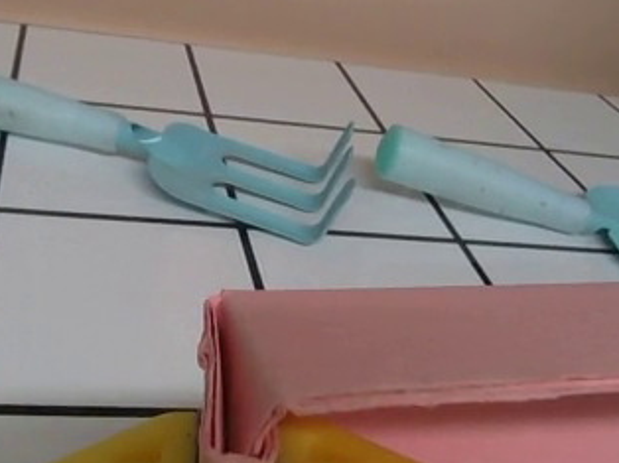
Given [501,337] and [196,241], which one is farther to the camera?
[196,241]

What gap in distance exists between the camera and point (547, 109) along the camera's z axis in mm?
526

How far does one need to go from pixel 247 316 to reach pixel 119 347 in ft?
0.542

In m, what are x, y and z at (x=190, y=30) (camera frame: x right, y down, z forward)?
(-0.079, -0.134, 0.506)

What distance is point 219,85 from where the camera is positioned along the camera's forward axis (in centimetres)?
43.4

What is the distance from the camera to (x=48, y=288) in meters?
0.260

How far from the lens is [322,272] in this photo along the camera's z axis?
30.9cm

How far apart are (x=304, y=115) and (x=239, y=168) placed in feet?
0.272

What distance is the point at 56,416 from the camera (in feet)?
0.711

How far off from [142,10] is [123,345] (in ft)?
1.006

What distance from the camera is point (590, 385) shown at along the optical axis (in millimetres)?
78

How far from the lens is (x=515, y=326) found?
9.4cm

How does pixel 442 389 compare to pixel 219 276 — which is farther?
pixel 219 276

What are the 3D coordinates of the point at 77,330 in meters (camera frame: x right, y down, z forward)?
(-0.074, 0.032, 0.247)

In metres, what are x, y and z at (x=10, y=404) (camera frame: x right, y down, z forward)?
(-0.084, 0.049, 0.216)

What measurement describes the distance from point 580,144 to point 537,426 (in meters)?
0.396

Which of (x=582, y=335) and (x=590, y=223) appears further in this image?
(x=590, y=223)

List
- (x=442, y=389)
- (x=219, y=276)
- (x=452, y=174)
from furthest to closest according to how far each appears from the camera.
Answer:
1. (x=452, y=174)
2. (x=219, y=276)
3. (x=442, y=389)

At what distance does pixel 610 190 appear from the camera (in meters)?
0.415

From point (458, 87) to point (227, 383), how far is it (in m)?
0.464

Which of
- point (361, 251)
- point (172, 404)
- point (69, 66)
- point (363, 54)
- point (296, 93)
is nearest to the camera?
point (172, 404)

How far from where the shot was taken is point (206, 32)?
509 millimetres

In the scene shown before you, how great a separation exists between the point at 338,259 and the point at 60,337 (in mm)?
120
